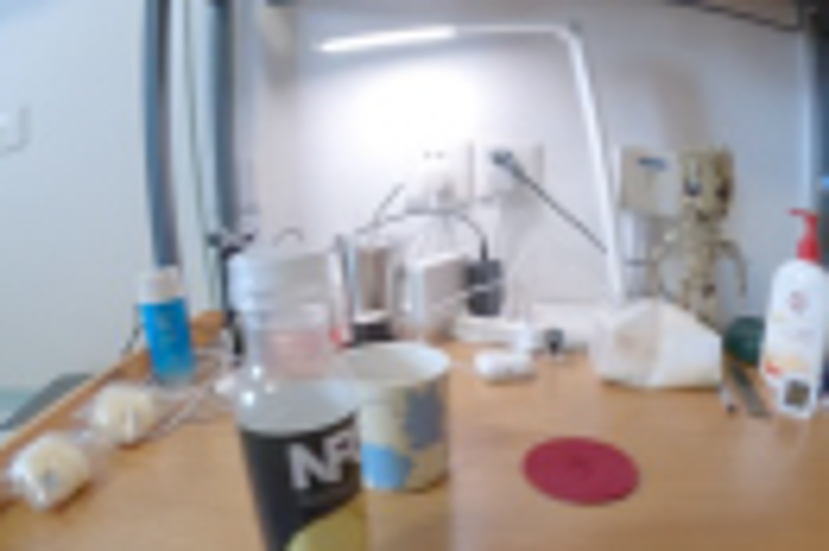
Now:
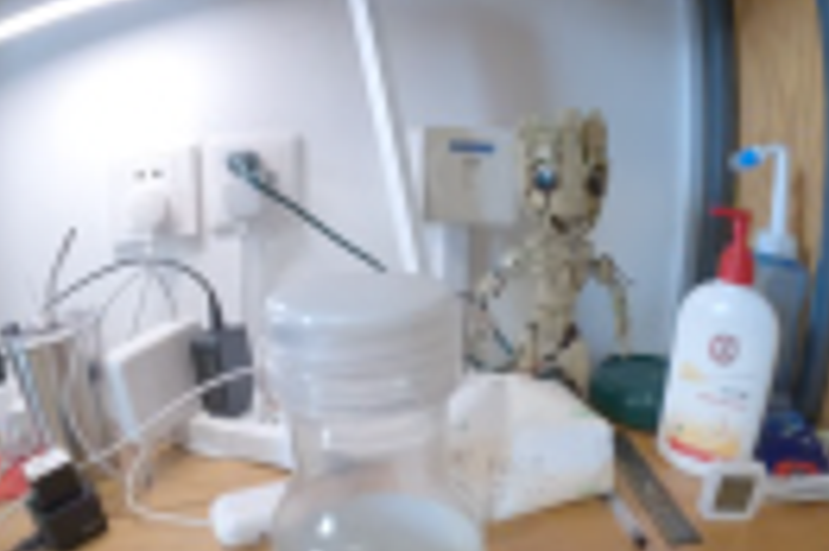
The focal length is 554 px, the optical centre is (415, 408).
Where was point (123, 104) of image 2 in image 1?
[417, 106]
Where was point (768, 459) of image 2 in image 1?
[828, 383]
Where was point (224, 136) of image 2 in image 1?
[489, 137]
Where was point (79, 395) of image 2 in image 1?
[386, 286]
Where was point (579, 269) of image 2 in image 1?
[714, 247]
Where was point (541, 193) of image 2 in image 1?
[689, 196]
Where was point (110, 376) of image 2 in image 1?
[413, 277]
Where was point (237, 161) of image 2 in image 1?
[498, 155]
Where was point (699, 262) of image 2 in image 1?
hidden
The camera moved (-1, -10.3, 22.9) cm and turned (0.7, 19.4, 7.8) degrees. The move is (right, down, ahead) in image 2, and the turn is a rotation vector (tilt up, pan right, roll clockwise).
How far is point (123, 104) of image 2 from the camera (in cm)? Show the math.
Same point in image 1: (417, 106)
Lens distortion: too large to triangulate
Depth by eye ≈ 38.0 cm
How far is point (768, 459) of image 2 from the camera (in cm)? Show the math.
Same point in image 1: (828, 383)
Lens distortion: too large to triangulate
Depth by eye ≈ 35.3 cm
